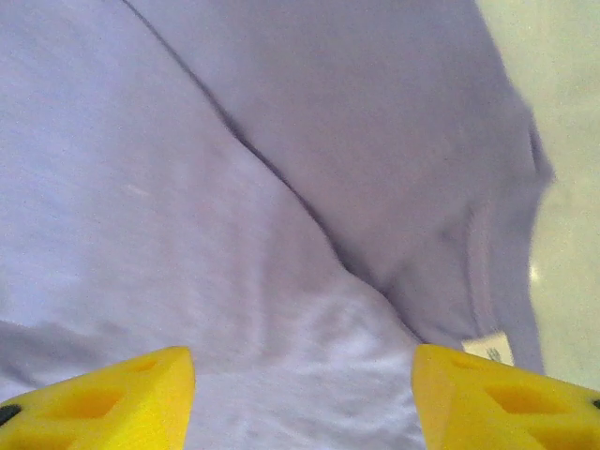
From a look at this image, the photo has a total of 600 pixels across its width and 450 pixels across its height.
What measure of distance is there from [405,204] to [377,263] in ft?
0.088

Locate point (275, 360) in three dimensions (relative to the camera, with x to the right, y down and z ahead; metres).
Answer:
(-0.010, 0.064, 0.175)

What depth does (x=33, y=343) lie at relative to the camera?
0.202 m

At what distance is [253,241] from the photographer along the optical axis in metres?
0.155

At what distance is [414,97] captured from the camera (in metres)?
0.125

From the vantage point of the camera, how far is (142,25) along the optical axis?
133 millimetres

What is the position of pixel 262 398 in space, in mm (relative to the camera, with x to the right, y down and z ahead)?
(-16, 87, 184)

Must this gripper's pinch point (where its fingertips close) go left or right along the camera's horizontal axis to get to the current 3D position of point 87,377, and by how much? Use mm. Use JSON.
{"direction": "left", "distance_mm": 44}

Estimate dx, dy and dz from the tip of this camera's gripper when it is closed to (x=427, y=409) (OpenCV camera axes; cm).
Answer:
(2.9, 0.7, -0.9)

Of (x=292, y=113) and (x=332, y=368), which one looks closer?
(x=292, y=113)

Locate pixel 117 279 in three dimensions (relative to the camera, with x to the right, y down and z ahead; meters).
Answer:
(-0.085, 0.026, 0.175)

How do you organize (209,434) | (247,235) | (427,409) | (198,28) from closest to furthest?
1. (427,409)
2. (198,28)
3. (247,235)
4. (209,434)

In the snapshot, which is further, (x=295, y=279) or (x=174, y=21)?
(x=295, y=279)

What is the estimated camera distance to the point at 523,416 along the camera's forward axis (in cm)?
5.9

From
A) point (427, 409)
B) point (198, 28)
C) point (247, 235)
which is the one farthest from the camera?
point (247, 235)

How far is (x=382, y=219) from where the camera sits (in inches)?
5.60

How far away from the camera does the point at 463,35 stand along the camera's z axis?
0.117 m

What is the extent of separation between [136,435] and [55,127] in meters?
0.139

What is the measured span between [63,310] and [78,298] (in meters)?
0.014

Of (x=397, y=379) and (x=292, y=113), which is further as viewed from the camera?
(x=397, y=379)

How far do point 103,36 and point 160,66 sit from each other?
24mm

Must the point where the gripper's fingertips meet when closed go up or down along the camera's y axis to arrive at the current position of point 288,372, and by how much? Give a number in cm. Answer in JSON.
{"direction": "down", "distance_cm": 3.5}

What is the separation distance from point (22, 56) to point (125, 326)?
0.416 ft

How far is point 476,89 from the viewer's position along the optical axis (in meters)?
0.121

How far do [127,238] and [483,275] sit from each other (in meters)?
0.151

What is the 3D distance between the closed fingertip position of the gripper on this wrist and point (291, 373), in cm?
9.0

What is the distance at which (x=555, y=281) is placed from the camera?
0.454ft
